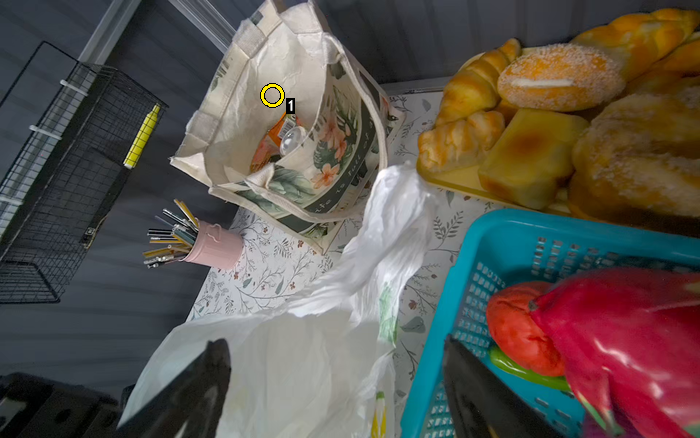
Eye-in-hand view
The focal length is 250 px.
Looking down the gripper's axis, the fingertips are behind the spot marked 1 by 41.0 centimeters.
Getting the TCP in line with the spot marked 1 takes 10.8 centimeters to the left and 6.8 centimeters up.
